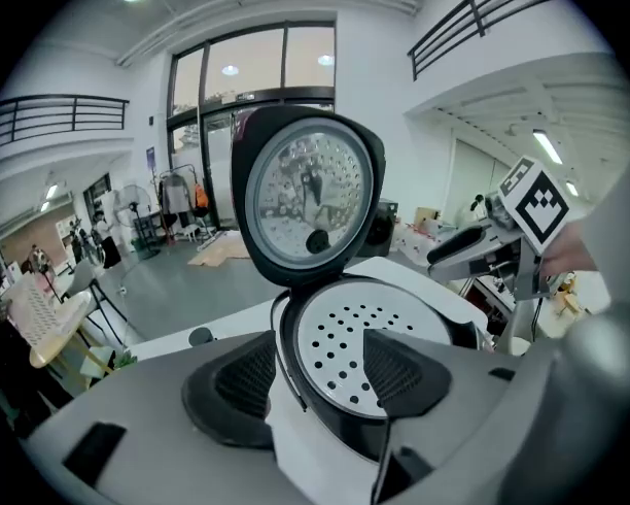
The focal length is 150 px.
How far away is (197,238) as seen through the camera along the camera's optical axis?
267.2 cm

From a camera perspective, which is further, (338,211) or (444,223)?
(444,223)

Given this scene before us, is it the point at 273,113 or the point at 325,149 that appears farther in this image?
the point at 325,149

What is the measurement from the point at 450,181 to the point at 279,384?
152.07 inches

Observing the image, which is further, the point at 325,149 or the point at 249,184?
the point at 325,149

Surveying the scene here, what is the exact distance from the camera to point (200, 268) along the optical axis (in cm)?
192.0

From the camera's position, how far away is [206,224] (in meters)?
2.850

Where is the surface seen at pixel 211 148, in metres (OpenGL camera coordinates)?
(-1.975, 1.971, -2.332)

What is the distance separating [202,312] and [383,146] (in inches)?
71.00

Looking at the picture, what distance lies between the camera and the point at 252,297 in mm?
1538

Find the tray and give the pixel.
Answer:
(403, 316)

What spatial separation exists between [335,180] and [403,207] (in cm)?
299.5

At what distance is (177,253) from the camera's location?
2.261m

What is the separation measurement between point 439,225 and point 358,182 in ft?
9.837

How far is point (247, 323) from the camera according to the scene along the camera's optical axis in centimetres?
41.4

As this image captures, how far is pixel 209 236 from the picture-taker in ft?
8.991

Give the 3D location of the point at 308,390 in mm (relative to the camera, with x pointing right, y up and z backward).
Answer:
(-8, -149, -135)

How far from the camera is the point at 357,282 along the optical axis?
28.7cm
